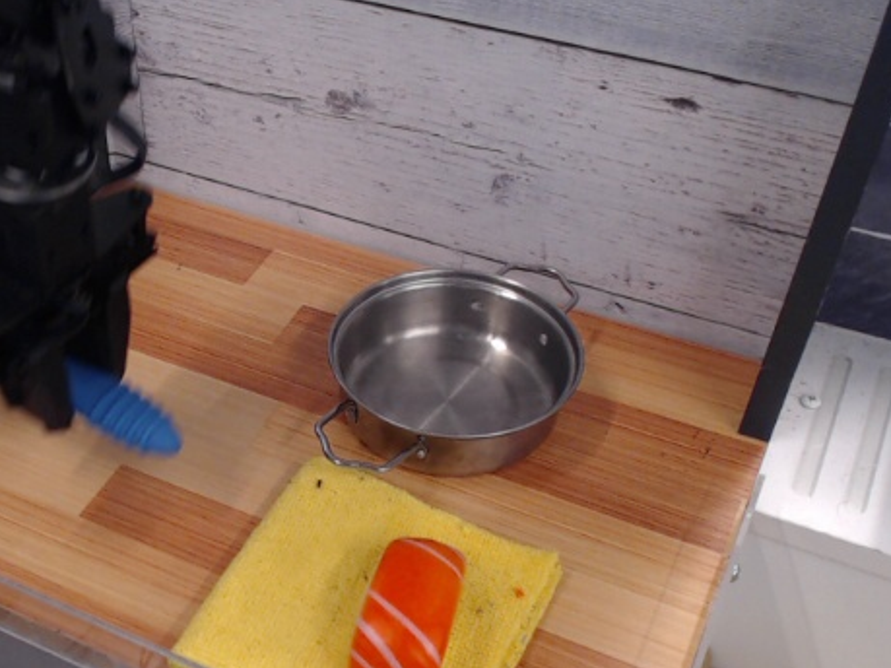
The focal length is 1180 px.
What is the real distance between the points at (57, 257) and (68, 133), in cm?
4.5
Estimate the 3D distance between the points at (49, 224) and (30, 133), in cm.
3.4
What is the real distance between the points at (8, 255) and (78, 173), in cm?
4.4
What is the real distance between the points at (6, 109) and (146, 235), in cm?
10.2
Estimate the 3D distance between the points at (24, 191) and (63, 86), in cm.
3.4
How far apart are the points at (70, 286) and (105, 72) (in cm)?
7.6
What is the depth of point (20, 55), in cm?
34.5
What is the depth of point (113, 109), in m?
0.369
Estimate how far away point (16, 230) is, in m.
0.378
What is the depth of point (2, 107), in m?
0.348
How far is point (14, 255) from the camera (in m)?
0.388
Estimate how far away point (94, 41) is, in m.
0.343
